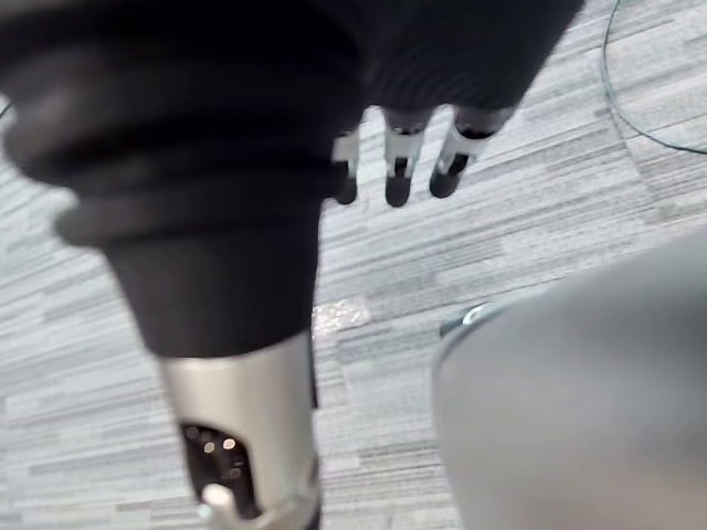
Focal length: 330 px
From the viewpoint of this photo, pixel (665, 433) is 9 cm away.
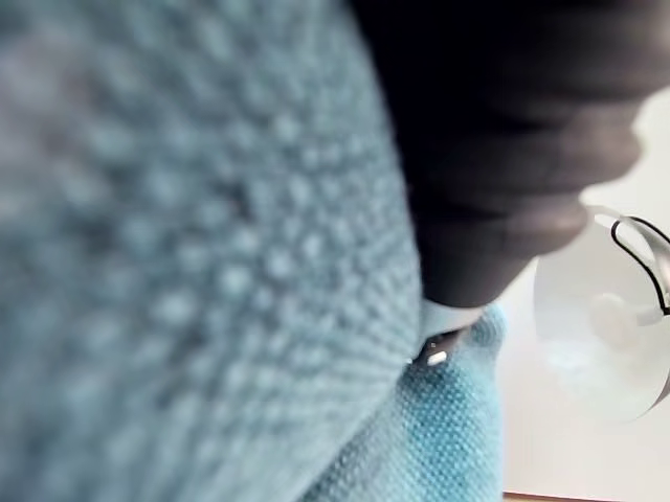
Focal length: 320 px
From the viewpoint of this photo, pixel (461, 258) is 7 cm away.
